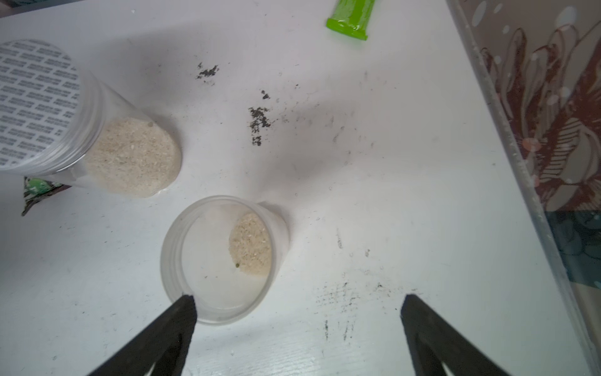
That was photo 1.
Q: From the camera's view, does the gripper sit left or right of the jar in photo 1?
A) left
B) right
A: B) right
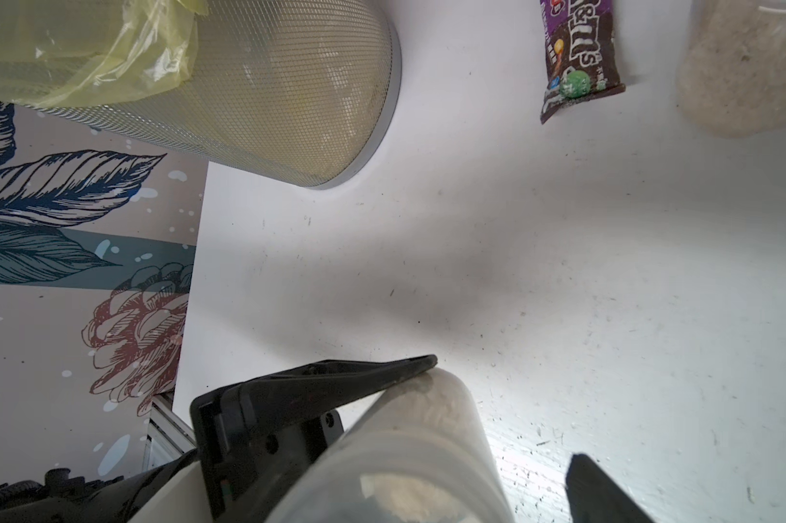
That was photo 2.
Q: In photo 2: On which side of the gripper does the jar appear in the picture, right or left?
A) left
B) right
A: B) right
